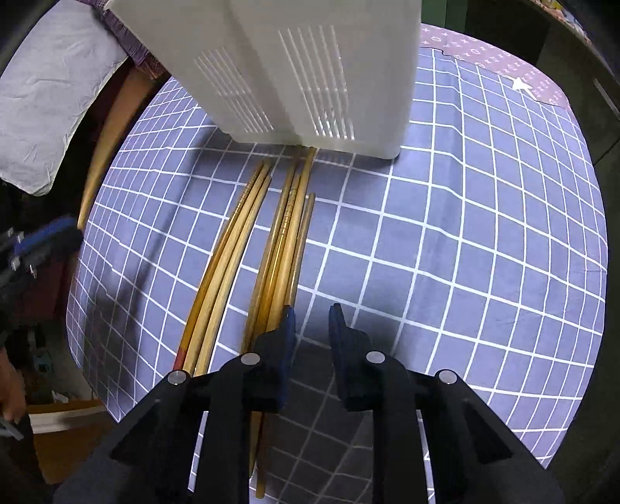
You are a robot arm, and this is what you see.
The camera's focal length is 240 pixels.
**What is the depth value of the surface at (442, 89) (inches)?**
5.7 inches or so.

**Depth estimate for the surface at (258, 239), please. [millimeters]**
Its depth is about 154 millimeters.

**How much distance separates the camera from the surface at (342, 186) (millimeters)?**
It's roughly 147 millimeters from the lens.

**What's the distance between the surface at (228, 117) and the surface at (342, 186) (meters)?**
Approximately 0.093 meters.

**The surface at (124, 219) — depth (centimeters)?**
It's 20.2 centimeters away.

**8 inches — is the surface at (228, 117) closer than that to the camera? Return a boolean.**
true

